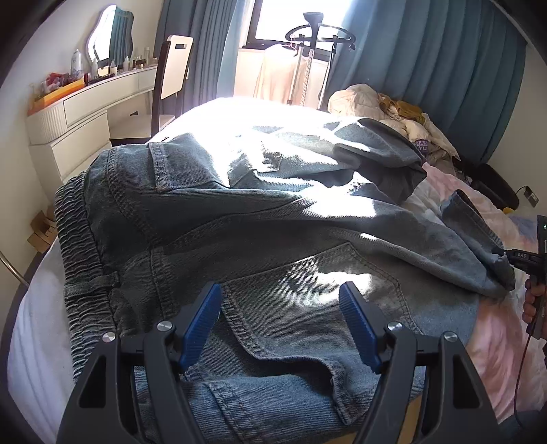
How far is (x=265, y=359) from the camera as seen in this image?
0.389ft

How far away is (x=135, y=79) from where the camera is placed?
0.699 meters

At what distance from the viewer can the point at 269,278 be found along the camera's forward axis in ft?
0.569

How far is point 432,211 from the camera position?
1.242 ft

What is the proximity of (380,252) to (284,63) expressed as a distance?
1269mm

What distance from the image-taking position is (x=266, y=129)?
291 mm

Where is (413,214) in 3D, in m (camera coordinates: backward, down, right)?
(-0.256, -0.022, 0.197)

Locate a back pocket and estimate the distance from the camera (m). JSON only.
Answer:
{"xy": [307, 307], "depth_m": 0.170}

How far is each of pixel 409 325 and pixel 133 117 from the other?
1631mm

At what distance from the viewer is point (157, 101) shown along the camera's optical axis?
739 millimetres

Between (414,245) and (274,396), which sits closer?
(274,396)

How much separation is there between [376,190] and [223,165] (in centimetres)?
19.6

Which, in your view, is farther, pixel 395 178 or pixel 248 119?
pixel 248 119

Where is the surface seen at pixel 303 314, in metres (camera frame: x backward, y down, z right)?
(-0.164, 0.071, 0.021)

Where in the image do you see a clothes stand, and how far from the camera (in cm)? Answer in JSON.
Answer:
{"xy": [311, 51], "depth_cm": 83.7}

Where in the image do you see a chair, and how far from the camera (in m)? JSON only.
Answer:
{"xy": [174, 68], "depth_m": 0.722}

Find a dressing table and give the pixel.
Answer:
(85, 109)

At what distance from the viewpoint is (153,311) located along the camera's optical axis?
0.427 ft

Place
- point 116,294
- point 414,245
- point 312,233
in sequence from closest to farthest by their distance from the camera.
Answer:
point 116,294 → point 312,233 → point 414,245

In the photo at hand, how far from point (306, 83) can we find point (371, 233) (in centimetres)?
111.2

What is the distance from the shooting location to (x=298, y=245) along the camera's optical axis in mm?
197
